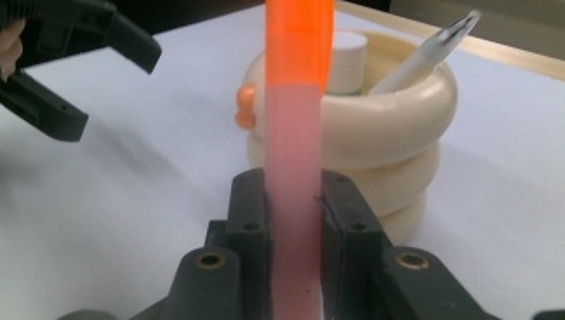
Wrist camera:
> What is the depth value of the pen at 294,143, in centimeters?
8.7 centimeters
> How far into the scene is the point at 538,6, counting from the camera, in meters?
1.336 meters
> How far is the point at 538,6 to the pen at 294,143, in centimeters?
159.0 centimeters
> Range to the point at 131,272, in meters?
0.204 meters
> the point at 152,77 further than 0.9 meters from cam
No
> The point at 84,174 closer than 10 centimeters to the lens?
No
